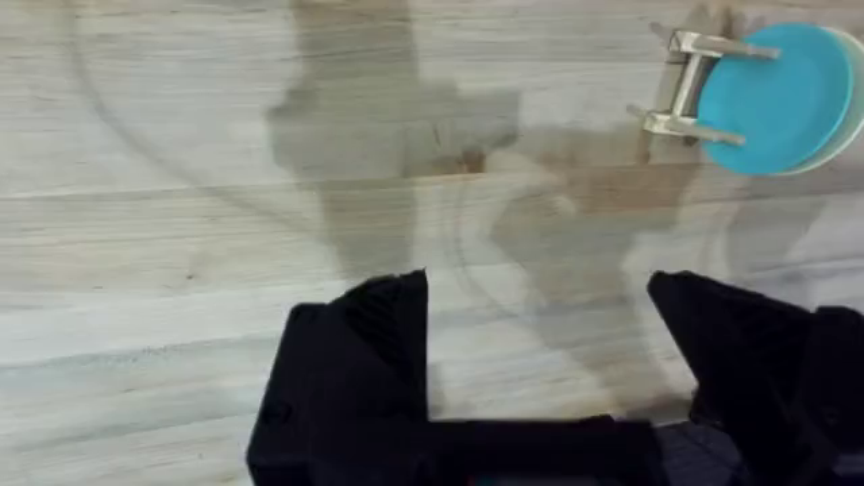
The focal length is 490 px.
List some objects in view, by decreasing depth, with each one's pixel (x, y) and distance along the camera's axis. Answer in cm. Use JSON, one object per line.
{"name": "blue plate", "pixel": [786, 108], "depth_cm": 37.7}
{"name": "white plate", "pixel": [852, 124], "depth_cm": 35.4}

